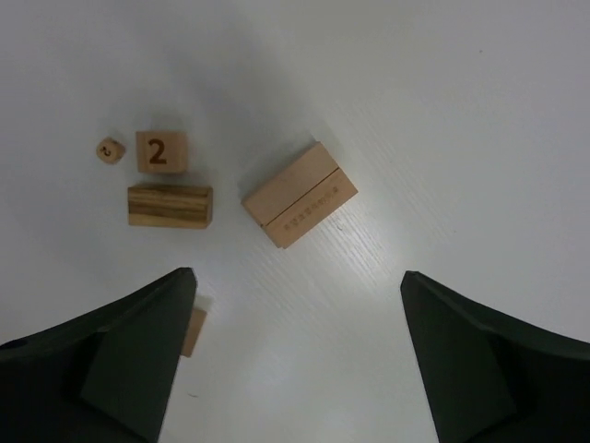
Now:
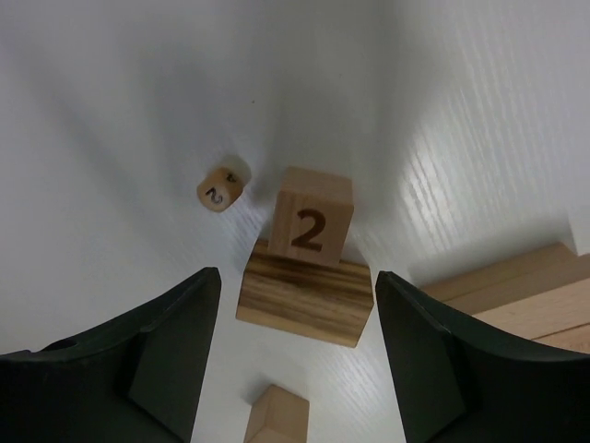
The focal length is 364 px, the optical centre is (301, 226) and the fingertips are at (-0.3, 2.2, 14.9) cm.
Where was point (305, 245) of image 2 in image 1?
[157, 161]
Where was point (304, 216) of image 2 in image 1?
[152, 143]
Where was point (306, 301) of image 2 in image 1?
[167, 199]
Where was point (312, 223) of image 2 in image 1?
[157, 147]
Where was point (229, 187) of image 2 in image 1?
[114, 146]
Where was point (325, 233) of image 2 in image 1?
[166, 152]
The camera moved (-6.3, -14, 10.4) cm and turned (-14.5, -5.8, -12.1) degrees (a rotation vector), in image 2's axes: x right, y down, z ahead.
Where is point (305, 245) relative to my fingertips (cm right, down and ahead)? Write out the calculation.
Match in image 1: (157, 161)
Lens distortion: small
Without the rotation = (157, 161) rotated by (14.5, 5.8, 12.1) degrees = (215, 36)
Disparity in y = 36 − 245 = -209 px
Pixels from centre = 36 − 226 = -190 px
Depth = (focal length × move down − pixels from centre × move ahead) ÷ disparity = (364 × (-14) − (-190) × 10.4) ÷ (-209) = (-5096 − (-1976)) ÷ (-209) = -3120 ÷ (-209) = 14.9 cm
Right of the camera = (x − centre x) × depth ÷ focal length = (305 − 301) × 14.9 ÷ 364 = 0.2 cm
Down from the camera = (y − centre y) × depth ÷ focal length = (245 − 226) × 14.9 ÷ 364 = 0.8 cm
Offset = (right, down, depth) − fingertips = (0.2, 0.8, 14.9) − (-0.3, 2.2, 14.9) = (0.5, -1.4, 0.0) cm
Between the fingers? maybe
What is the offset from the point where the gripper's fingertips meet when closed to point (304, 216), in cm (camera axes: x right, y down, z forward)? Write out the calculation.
Match in image 1: (152, 143)
Lens distortion: small
Without the rotation = (152, 143) rotated by (14.5, 5.8, 12.1) degrees = (212, 14)
Disparity in y = 14 − 216 = -202 px
Pixels from centre = 14 − 226 = -212 px
Depth = (focal length × move down − pixels from centre × move ahead) ÷ disparity = (364 × (-14) − (-212) × 10.4) ÷ (-202) = (-5096 − (-2204.8)) ÷ (-202) = -2891.2 ÷ (-202) = 14.3 cm
Right of the camera = (x − centre x) × depth ÷ focal length = (304 − 301) × 14.3 ÷ 364 = 0.1 cm
Down from the camera = (y − centre y) × depth ÷ focal length = (216 − 226) × 14.3 ÷ 364 = -0.4 cm
Offset = (right, down, depth) − fingertips = (0.1, -0.4, 14.3) − (-0.3, 2.2, 14.9) = (0.4, -2.6, -0.6) cm
Between the fingers? no
